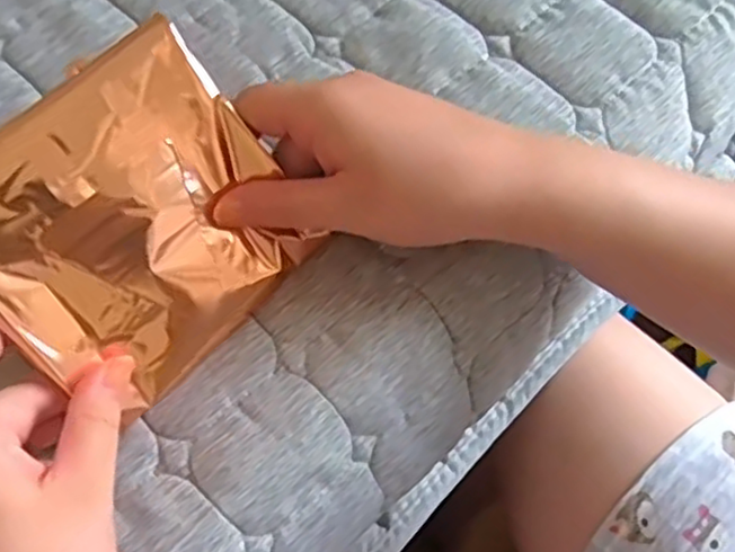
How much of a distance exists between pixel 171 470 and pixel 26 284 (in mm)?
97

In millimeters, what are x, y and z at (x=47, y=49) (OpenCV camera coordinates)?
(-174, -123, 437)

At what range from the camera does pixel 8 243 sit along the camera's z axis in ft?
0.98

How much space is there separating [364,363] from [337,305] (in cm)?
3.1

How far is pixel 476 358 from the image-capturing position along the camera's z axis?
0.38 meters

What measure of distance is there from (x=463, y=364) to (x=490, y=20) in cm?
19.0

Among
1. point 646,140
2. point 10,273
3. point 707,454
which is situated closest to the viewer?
point 10,273

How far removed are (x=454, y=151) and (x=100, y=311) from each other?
158 millimetres

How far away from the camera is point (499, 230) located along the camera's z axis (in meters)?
0.31

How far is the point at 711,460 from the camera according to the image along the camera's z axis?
0.49 m

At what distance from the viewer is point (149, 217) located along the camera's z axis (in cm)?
32.2

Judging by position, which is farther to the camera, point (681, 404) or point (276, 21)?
point (681, 404)

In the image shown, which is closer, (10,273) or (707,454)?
(10,273)

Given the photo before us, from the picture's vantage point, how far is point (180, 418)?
1.105 ft

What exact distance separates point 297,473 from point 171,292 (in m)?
0.10

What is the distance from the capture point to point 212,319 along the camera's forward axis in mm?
341

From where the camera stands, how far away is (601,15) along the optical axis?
1.342 ft

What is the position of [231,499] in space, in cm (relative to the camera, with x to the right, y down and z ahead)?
(-5.7, 9.6, 32.0)

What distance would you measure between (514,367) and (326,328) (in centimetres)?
11.7

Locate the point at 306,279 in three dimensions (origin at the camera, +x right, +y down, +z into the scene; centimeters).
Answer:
(-2.8, 0.3, 35.8)

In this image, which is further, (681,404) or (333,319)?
(681,404)

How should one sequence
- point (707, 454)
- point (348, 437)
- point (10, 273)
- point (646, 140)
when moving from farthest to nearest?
point (707, 454) > point (646, 140) > point (348, 437) > point (10, 273)

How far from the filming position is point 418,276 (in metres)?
0.35
